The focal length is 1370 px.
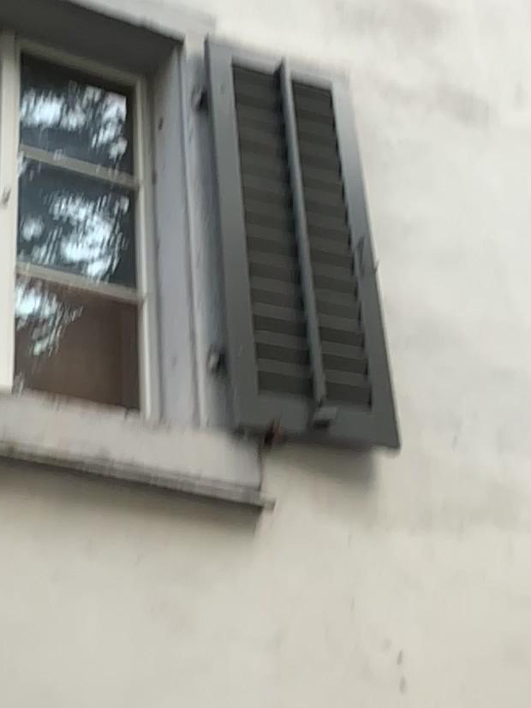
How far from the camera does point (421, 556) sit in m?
4.07

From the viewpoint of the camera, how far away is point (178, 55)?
4.35m

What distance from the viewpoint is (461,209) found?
4.85 m

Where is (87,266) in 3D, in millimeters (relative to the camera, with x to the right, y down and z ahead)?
(-532, -260, 4095)

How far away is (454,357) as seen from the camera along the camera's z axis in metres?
4.51

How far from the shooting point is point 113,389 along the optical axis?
4.07 m

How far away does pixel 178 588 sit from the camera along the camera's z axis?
11.6 feet

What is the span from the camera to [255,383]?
3930mm

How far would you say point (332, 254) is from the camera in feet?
14.0

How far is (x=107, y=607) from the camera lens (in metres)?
3.40
